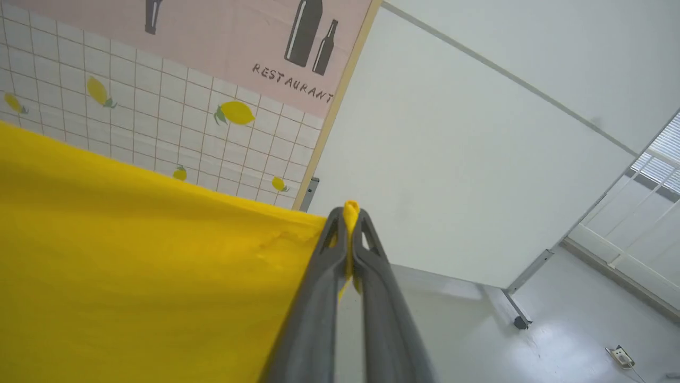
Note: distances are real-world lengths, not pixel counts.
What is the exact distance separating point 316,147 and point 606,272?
9.078 ft

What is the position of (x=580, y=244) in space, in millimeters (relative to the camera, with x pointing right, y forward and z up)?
(2144, 2279, -475)

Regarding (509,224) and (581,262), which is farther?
(581,262)

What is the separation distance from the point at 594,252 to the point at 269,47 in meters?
3.028

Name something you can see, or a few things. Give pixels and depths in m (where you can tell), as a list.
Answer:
- glossy pale floor [558, 330]: 1.273 m
- small white socket block [619, 355]: 1.216 m
- T-shirt [133, 266]

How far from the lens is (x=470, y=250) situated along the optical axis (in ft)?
3.670

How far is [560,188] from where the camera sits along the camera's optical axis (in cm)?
98.5

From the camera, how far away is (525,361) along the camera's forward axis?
1.028m

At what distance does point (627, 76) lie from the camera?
761mm

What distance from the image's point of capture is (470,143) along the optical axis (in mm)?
849

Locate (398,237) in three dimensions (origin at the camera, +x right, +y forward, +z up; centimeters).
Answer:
(22.8, 103.5, -18.3)

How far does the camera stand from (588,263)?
2136 millimetres

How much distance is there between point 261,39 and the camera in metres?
0.512

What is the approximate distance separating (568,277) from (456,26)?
2030 millimetres

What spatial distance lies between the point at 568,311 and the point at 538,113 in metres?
1.316

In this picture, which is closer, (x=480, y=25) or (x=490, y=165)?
(x=480, y=25)

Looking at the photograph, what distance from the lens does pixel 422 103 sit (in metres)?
0.764

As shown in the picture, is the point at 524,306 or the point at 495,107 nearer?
the point at 495,107
